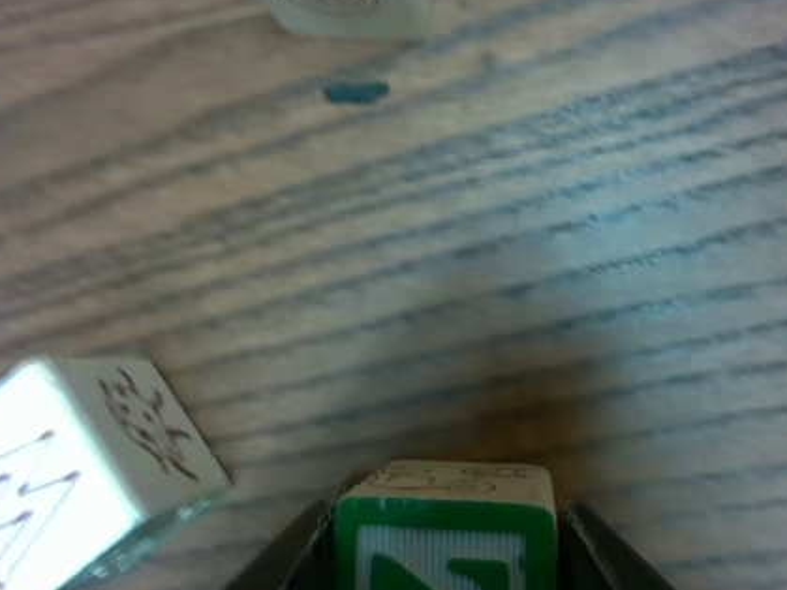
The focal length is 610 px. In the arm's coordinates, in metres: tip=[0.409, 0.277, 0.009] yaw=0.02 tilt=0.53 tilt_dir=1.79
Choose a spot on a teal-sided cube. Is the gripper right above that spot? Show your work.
Teal-sided cube: pixel (444, 525)
Spot straight below the gripper: (444, 532)
Error right in the image ≈ 0.002 m
Error up in the image ≈ 0.005 m
Image right, in the arm's axes = (cos(yaw), sin(yaw)) = (cos(0.02), sin(0.02)) = (1.000, 0.020)
Image up, in the arm's axes = (-sin(yaw), cos(yaw)) = (-0.020, 1.000)
Move = error right · image right + error up · image up = 0.002 · (1.000, 0.020) + 0.005 · (-0.020, 1.000) = (0.002, 0.005) m
Target = tip + move = (0.409, 0.277) + (0.002, 0.005) = (0.411, 0.282) m
Distance to move = √(0.002² + 0.005²) = 0.005 m
Lined up (within 0.02 m)? 0.005 < 0.02, so yes
